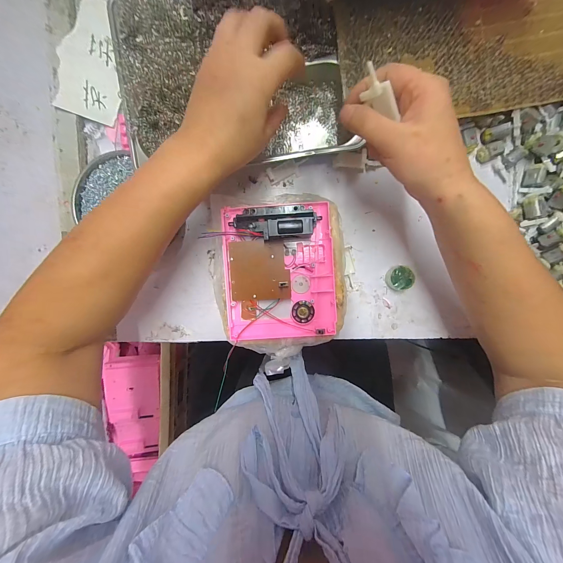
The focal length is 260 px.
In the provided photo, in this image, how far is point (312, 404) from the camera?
0.965ft

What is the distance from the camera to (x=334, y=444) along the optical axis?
0.217m

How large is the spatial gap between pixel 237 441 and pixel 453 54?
19.20 inches

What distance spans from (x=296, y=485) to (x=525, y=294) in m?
0.251

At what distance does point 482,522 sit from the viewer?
178mm

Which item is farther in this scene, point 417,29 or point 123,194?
point 417,29

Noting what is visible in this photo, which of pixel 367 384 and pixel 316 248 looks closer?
pixel 316 248

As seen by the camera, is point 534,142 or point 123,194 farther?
point 534,142

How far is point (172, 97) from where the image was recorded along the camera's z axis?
0.934 feet

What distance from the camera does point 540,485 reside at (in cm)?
18.8

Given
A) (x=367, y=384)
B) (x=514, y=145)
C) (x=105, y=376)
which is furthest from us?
(x=105, y=376)

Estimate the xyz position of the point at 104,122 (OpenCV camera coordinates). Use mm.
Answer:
(-232, -208, 337)

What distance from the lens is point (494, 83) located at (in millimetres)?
300

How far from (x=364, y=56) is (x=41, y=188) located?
0.434 meters

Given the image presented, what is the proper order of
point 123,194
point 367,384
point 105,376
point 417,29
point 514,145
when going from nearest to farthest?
point 123,194 < point 417,29 < point 514,145 < point 367,384 < point 105,376

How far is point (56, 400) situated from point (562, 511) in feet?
1.151

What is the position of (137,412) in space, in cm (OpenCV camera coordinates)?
(-35.3, 32.2, 63.1)

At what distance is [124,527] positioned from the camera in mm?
176

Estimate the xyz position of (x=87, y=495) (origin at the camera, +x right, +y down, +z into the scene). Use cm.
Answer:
(-13.2, 14.6, 17.5)

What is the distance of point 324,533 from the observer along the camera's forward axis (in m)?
0.177

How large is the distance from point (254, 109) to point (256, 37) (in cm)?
5.1

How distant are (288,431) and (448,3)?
1.659 feet

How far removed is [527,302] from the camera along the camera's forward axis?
224 millimetres
